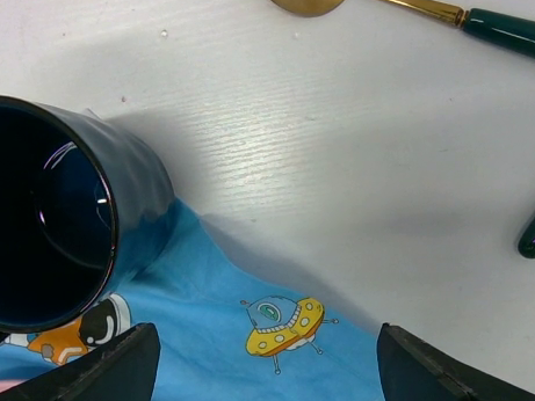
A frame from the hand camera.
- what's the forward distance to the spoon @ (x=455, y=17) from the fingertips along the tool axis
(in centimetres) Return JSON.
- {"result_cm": 14.5}
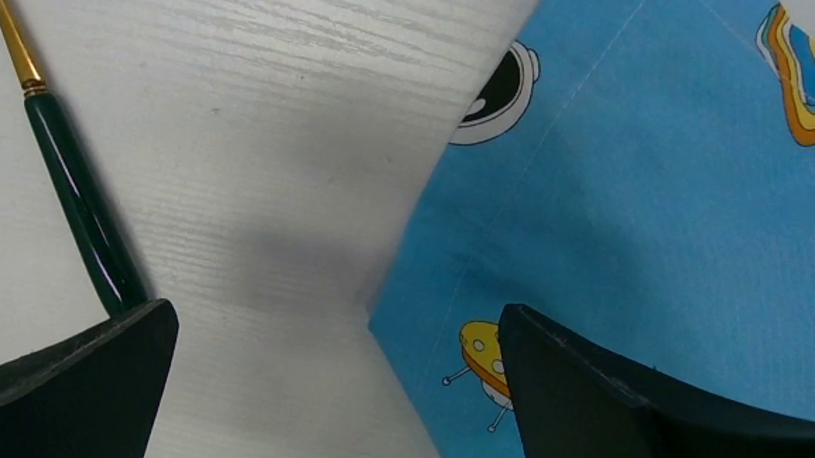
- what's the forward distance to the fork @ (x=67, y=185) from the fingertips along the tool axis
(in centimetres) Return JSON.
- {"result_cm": 5.0}
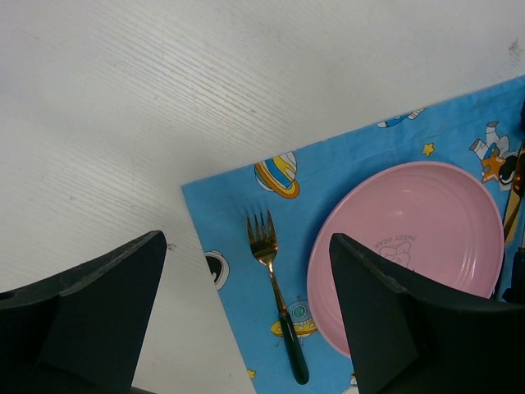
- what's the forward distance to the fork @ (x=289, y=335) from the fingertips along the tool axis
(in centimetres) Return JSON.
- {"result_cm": 1.3}
